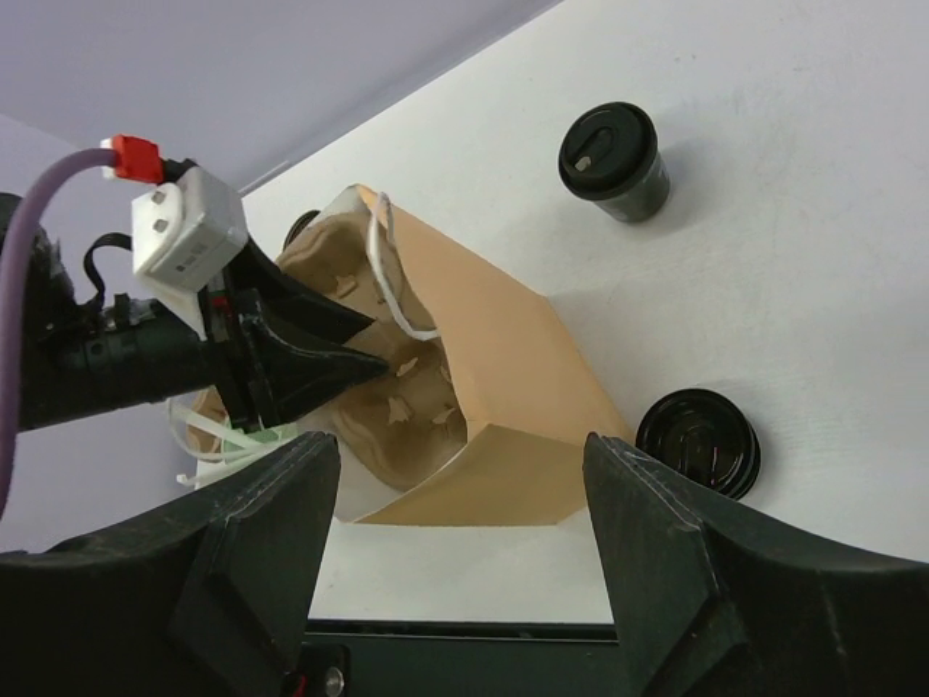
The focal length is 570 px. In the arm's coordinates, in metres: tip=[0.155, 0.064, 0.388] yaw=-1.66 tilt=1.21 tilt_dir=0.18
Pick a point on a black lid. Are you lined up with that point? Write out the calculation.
Black lid: pixel (694, 431)
Going straight down, the gripper lands at: (725, 470)
Gap right in the image ≈ -0.020 m
Gap up in the image ≈ 0.029 m
Image right, in the arm's axes = (cos(yaw), sin(yaw)) = (cos(-1.66), sin(-1.66)) = (-0.089, -0.996)
Image up, in the arm's axes = (-sin(yaw), cos(yaw)) = (0.996, -0.089)
Move = gap right · image right + gap up · image up = -0.020 · (-0.089, -0.996) + 0.029 · (0.996, -0.089) = (0.031, 0.017) m
Target = tip + move = (0.155, 0.064) + (0.031, 0.017) = (0.186, 0.081) m
Length of the move = √(0.031² + 0.017²) = 0.035 m
Lined up (within 0.02 m)? 0.035 ≥ 0.02, so no
